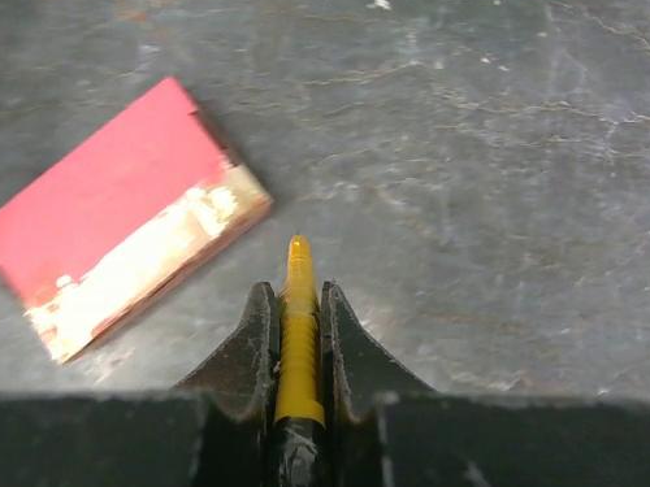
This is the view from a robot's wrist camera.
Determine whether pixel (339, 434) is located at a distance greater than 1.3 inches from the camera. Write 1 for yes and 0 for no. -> 1
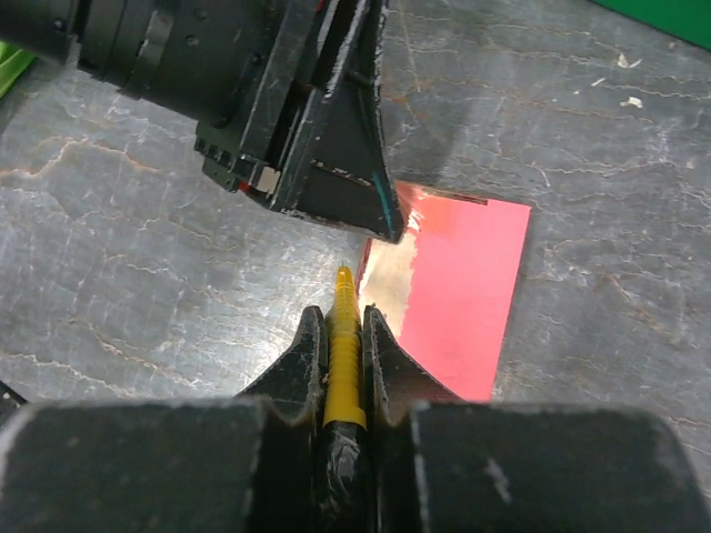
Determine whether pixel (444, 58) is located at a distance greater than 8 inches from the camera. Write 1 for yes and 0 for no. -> 1
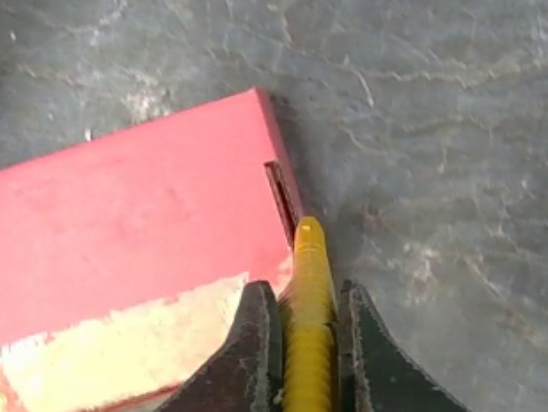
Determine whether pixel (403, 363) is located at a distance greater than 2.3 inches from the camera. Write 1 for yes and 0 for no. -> 1
